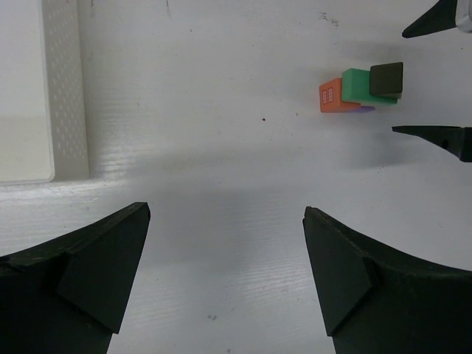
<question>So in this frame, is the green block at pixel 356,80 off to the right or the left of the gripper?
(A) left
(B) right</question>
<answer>(B)</answer>
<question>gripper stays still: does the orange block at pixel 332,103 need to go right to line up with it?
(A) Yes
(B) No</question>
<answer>(B)</answer>
